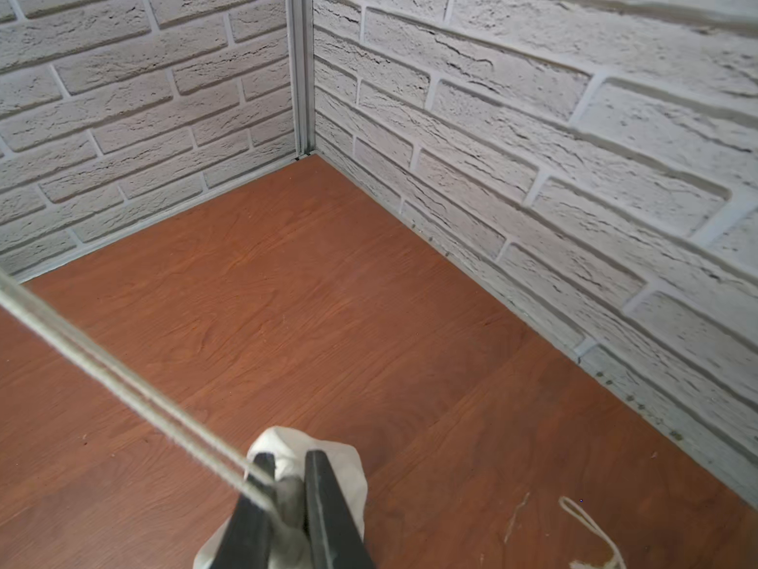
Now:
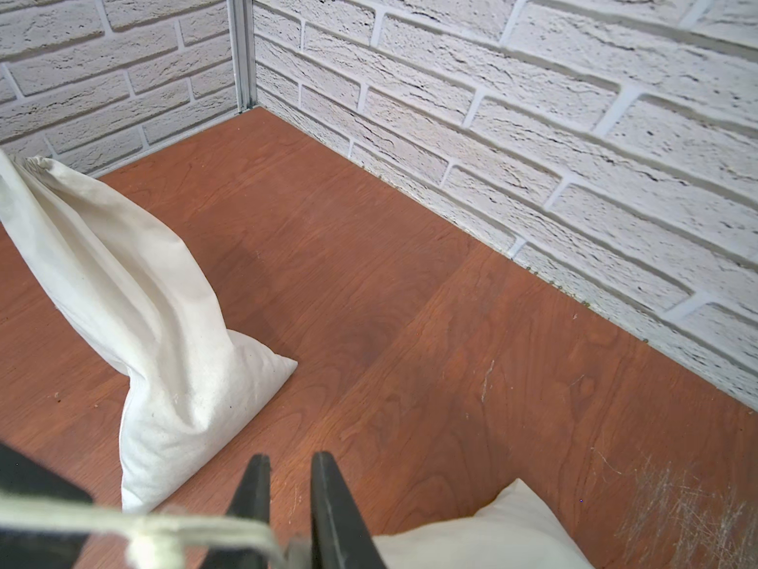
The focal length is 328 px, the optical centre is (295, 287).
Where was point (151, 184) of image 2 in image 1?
[200, 232]
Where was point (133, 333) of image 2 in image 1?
moved
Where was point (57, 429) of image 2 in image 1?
[79, 473]
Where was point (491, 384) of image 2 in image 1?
[520, 524]
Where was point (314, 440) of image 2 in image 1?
hidden
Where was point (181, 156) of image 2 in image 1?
[233, 205]
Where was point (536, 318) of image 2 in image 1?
[597, 447]
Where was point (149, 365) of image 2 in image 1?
moved
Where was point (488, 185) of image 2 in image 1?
[552, 271]
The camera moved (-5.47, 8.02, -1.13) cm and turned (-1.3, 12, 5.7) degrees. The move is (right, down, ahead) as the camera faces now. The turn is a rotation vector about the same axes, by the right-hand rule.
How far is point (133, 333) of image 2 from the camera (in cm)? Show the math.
In image 1: it moved, so can't triangulate
Depth by eye ≈ 25.3 cm
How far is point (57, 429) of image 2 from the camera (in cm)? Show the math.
In image 1: (79, 473)
Lens distortion: small, but non-square pixels can throw off triangulation
Depth by eye ≈ 32.4 cm
